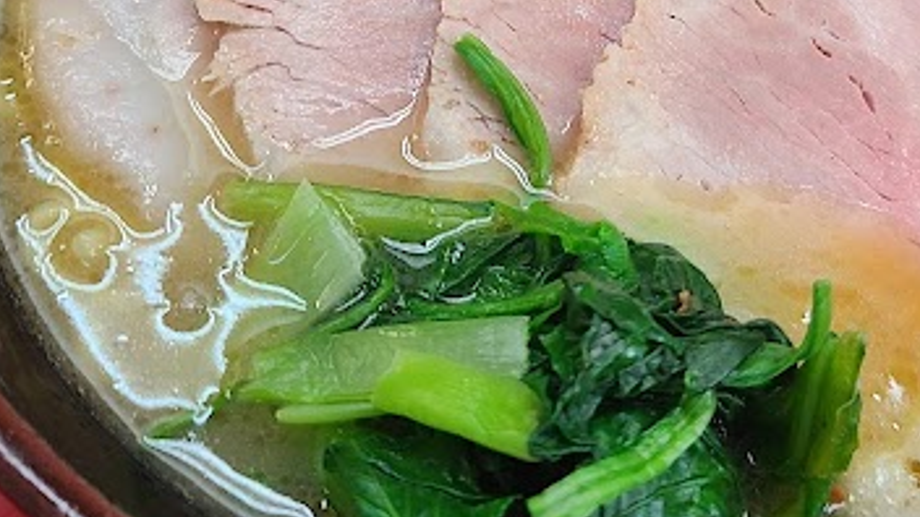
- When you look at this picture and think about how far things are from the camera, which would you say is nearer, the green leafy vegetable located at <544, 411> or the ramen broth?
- The green leafy vegetable.
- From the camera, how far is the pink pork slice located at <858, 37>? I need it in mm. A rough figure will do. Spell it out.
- Three hundred fourteen millimetres.
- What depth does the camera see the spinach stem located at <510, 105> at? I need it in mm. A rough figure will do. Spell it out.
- Two hundred ninety-four millimetres.
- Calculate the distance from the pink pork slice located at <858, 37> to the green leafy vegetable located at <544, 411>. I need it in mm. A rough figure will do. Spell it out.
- Eighty-eight millimetres.
